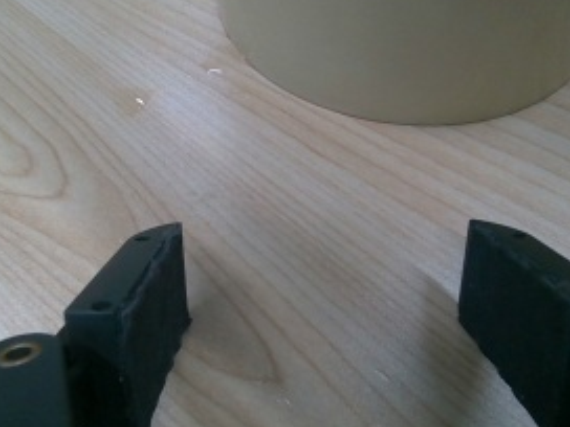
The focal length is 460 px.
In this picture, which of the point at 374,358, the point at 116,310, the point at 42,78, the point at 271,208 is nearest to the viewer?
the point at 116,310

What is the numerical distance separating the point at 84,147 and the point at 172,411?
0.261 feet

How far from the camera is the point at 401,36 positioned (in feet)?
0.37

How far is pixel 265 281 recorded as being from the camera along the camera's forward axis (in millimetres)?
111

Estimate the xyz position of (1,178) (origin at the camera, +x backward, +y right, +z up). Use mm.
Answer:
(-127, -80, 10)

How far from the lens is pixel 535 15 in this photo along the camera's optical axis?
108 mm

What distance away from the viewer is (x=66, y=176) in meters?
0.13

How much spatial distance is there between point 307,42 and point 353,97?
0.02 metres

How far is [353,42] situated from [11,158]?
101 mm

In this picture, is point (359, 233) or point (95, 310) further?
point (359, 233)

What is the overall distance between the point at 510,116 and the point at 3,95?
15.8 centimetres

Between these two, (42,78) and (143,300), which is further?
(42,78)

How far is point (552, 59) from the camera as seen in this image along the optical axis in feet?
0.41

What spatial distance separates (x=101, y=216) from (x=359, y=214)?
0.07 metres

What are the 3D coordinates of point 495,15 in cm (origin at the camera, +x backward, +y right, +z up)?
(-10.6, 4.9, 4.6)

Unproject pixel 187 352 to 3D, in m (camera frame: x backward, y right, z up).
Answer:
(-0.102, -0.022, -0.031)

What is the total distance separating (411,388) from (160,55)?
127 millimetres

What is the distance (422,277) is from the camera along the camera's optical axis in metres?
0.11

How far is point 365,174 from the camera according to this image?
0.415ft

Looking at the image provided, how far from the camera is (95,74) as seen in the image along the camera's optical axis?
149 mm

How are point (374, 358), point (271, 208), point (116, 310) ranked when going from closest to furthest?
point (116, 310), point (374, 358), point (271, 208)

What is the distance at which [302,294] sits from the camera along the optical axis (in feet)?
0.36

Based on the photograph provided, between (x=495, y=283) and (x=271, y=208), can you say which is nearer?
(x=495, y=283)
